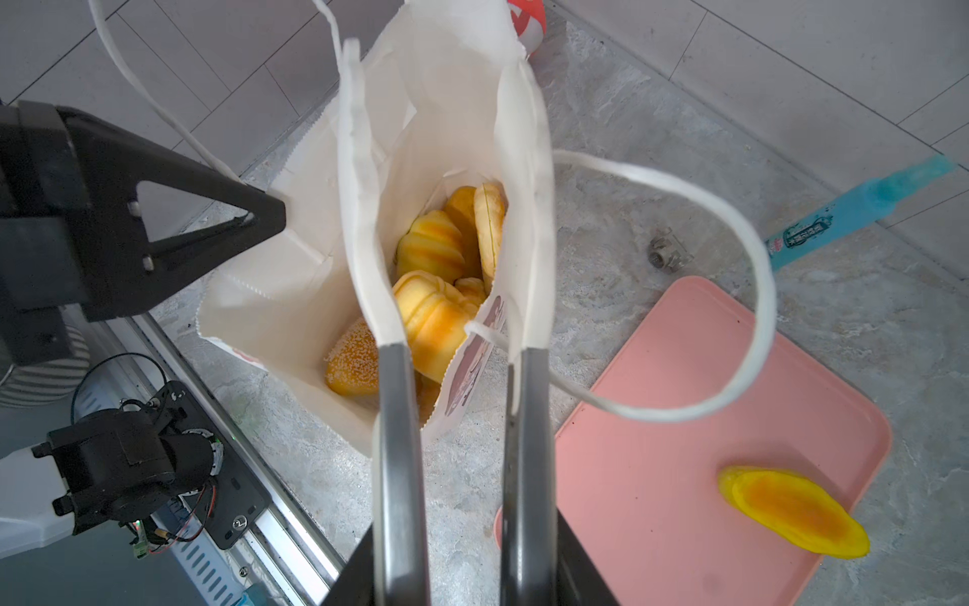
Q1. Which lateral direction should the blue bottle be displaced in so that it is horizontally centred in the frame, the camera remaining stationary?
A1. Left

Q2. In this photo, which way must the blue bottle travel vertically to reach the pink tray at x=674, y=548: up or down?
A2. Down

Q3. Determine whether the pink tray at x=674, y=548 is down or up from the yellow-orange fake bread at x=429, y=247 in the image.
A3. Down

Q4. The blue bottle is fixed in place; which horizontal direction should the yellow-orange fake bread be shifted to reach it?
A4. Right

